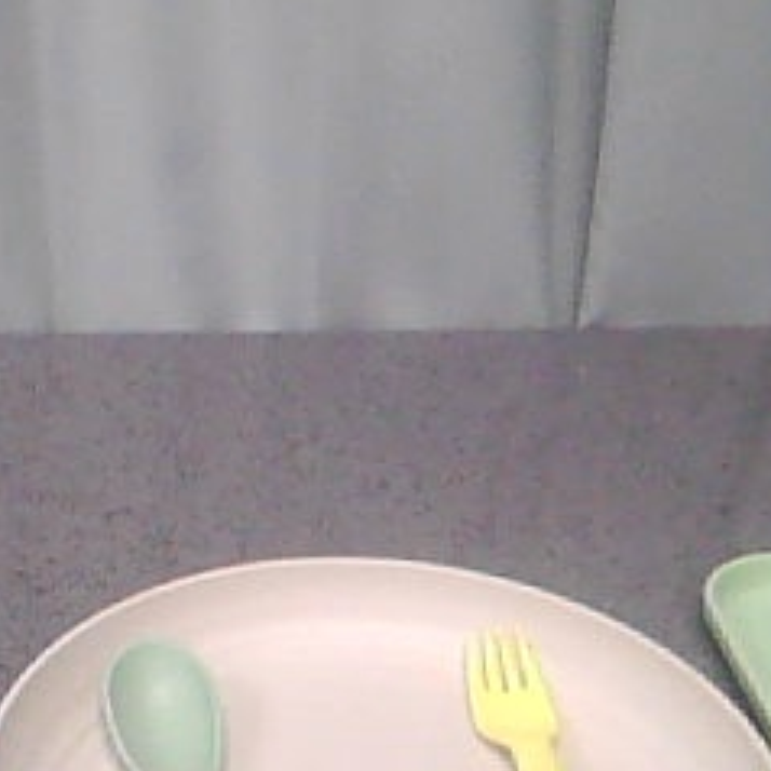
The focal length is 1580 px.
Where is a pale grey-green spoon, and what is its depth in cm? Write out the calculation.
Location: (160, 701)
Opposite edges: (130, 770), (223, 724)
Span in the image = sqrt((223 - 130)^2 + (770 - 724)^2) = 104 px
Real span ≈ 3.2 cm
Depth = focal length * real span / span in the image = 1580 * 3.2 / 104 = 48.6 cm
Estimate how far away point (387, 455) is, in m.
0.669
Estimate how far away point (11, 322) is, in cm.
77.7
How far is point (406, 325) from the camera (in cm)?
78.5
